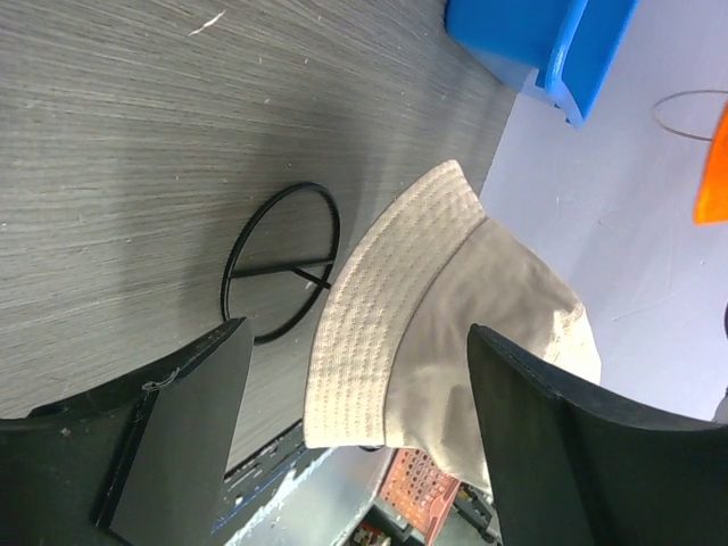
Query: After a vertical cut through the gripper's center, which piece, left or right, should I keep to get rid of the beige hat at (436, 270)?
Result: left
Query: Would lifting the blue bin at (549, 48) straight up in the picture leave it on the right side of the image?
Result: yes
